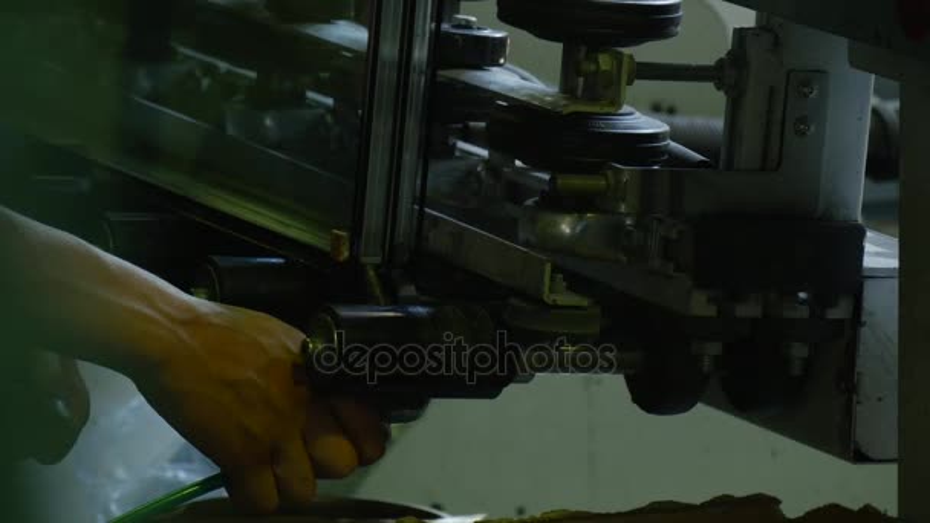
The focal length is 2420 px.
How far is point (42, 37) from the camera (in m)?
2.027
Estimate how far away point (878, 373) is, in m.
1.561
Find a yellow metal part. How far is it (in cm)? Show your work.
Position in the image: (604, 80)
Edge pixels: (583, 112), (623, 52)
Size in pixels = √((623 − 583)² + (112 − 52)²) = 72 px
Actual size ≈ 4.7 cm
Distance from the camera = focal length × actual size ÷ size in pixels = 2420 × 4.7 ÷ 72 = 158.0 cm
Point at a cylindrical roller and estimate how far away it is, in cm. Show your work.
Position in the image: (406, 352)
Edge pixels: (305, 347), (514, 369)
Size in pixels = √((514 − 305)² + (369 − 347)²) = 210 px
Actual size ≈ 12.5 cm
Distance from the camera = focal length × actual size ÷ size in pixels = 2420 × 12.5 ÷ 210 = 144.0 cm
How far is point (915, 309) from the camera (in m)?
1.413
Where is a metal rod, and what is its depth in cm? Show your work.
Position in the image: (678, 72)
Edge pixels: (637, 71), (722, 74)
Size in pixels = √((722 − 637)² + (74 − 71)²) = 85 px
Actual size ≈ 5.7 cm
Distance from the camera = focal length × actual size ÷ size in pixels = 2420 × 5.7 ÷ 85 = 162.3 cm
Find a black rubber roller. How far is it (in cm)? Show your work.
Position in the image: (578, 138)
Edge pixels: (488, 133), (669, 142)
Size in pixels = √((669 − 488)² + (142 − 133)²) = 181 px
Actual size ≈ 11.9 cm
Distance from the camera = focal length × actual size ÷ size in pixels = 2420 × 11.9 ÷ 181 = 159.1 cm
